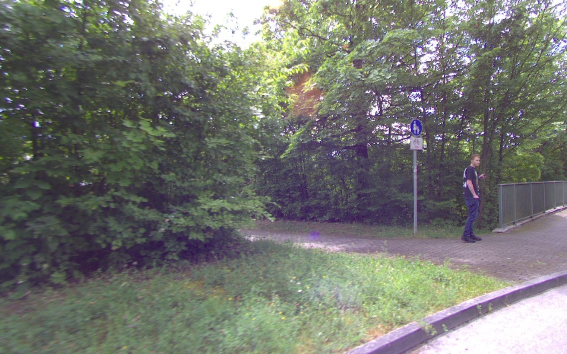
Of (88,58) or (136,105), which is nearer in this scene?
(88,58)

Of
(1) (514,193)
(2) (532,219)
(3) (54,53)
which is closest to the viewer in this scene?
(3) (54,53)

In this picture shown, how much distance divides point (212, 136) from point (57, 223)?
81.9 inches

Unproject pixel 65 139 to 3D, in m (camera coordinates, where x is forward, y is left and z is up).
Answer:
(3.84, 2.20, 0.37)

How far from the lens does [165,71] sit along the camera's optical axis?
4.71 meters

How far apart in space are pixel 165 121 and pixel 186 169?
27.1 inches

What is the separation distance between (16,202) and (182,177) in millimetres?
1978

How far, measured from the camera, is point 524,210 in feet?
34.4

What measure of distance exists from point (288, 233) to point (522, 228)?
5938mm

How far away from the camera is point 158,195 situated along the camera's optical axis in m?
5.16

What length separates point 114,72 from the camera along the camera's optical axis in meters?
4.05

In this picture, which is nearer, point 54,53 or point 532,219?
point 54,53

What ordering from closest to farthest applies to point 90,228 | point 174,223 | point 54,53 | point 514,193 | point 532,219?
point 54,53 < point 90,228 < point 174,223 < point 514,193 < point 532,219

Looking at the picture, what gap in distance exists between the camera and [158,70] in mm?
4519

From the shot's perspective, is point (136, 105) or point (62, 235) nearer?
point (62, 235)

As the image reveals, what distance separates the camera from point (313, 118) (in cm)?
1185

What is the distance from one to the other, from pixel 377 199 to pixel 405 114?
3.78m

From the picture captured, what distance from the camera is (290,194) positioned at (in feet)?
46.7

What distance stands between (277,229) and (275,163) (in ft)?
8.33

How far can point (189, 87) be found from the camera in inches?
199

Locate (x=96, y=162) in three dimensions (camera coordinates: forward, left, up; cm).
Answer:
(408, 202, 16)

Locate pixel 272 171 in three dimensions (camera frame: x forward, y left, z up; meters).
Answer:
(13.36, 0.38, 0.19)

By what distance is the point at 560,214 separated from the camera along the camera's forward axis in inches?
478
